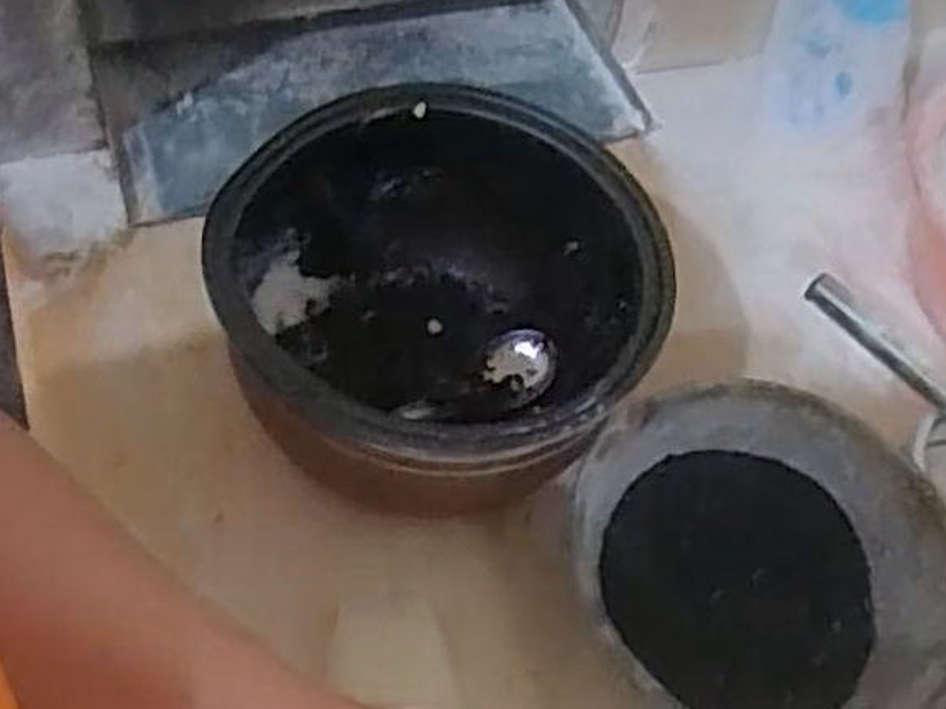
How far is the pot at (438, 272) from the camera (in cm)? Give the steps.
Opposite edges: (205, 293), (677, 293)
Physical size ≈ 25.0 cm
Apparent size = 677 - 205 = 472 px
Focal length ≈ 1130 px
Distance = focal length · physical size / apparent size = 1130 · 25.0 / 472 = 59.9 cm
